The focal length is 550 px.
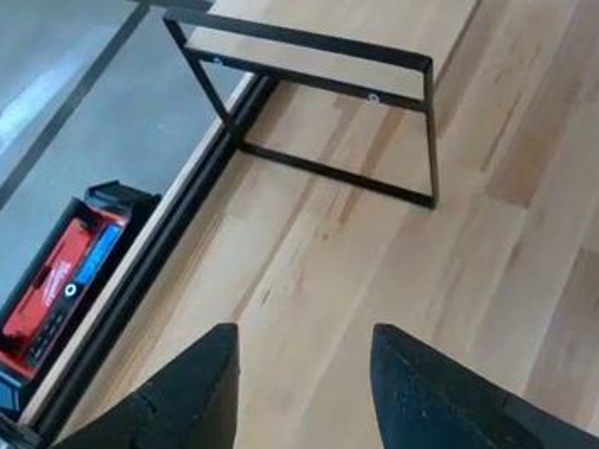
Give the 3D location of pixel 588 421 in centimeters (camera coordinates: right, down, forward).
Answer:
(19.5, 13.4, 37.5)

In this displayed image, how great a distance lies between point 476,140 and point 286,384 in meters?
0.273

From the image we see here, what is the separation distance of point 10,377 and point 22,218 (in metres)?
0.907

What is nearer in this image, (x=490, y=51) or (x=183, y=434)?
(x=183, y=434)

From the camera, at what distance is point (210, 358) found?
8.5 cm

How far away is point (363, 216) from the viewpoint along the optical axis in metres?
0.491

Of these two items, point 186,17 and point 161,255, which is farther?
point 161,255

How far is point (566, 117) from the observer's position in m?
0.495

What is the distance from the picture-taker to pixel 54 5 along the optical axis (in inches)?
91.55

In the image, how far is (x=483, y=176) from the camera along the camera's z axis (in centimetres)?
48.4

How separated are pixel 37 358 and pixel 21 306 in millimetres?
130

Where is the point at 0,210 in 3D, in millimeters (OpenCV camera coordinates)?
(-1030, -50, 1812)

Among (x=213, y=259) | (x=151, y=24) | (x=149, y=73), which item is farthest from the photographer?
(x=151, y=24)

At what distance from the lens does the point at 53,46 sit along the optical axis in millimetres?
2191

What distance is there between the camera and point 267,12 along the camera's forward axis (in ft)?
1.392

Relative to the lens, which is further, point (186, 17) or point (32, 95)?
point (32, 95)

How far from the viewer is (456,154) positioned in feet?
1.645

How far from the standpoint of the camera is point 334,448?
15.73 inches

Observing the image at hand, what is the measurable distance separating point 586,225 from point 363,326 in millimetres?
191

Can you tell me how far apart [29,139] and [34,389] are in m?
1.247

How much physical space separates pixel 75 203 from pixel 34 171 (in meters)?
0.905

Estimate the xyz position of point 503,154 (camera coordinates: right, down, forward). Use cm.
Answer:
(17.6, -6.0, 49.1)

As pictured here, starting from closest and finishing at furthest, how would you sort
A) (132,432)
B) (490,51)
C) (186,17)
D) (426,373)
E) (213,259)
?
(132,432)
(426,373)
(186,17)
(213,259)
(490,51)
